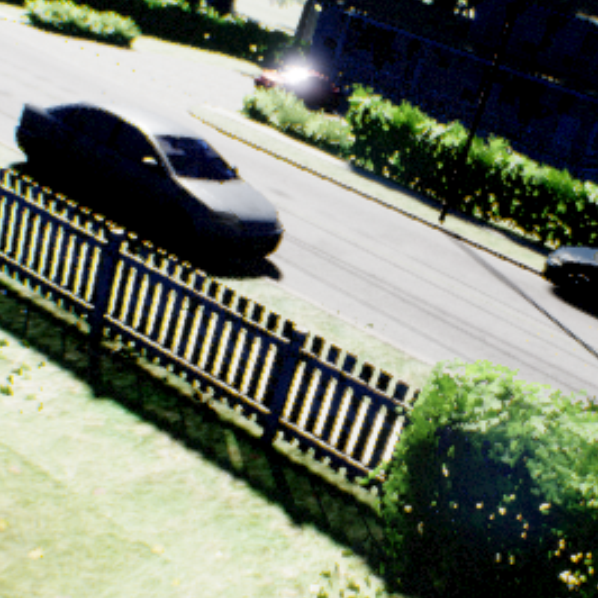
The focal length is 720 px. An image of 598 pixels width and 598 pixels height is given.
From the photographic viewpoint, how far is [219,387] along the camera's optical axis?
310 inches

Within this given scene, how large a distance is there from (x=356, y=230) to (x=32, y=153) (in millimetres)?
6734

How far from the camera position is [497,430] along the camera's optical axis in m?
5.48

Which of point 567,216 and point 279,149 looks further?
point 279,149

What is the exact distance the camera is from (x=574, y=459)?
201 inches

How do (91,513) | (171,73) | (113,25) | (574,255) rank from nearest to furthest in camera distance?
(91,513), (574,255), (171,73), (113,25)

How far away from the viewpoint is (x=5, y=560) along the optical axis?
17.8ft

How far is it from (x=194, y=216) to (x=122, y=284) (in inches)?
132

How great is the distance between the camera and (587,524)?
5.08 metres

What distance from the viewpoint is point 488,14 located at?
39.9 m

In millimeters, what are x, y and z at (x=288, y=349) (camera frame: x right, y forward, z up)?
(-47, 7216, -497)

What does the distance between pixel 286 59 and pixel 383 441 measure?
176 feet

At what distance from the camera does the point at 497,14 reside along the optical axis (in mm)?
39888

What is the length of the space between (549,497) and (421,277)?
977cm

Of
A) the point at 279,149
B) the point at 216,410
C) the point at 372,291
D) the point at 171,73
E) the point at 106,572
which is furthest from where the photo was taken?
the point at 171,73

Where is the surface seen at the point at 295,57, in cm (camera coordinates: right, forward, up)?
(18, 5741, 1884)

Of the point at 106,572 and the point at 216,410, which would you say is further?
the point at 216,410

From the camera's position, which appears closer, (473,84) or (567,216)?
(567,216)

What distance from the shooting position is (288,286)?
475 inches

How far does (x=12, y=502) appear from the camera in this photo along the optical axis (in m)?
5.97

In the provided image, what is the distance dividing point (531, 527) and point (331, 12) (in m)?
44.8

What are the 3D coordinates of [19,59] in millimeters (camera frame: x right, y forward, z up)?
(-8174, 23949, 7256)

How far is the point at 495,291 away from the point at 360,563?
10233mm
